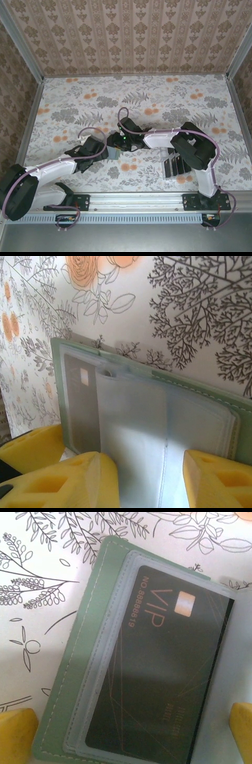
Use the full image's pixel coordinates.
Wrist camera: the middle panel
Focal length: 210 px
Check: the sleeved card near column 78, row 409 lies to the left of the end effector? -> yes
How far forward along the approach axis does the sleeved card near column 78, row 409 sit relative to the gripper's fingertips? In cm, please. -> 6.5
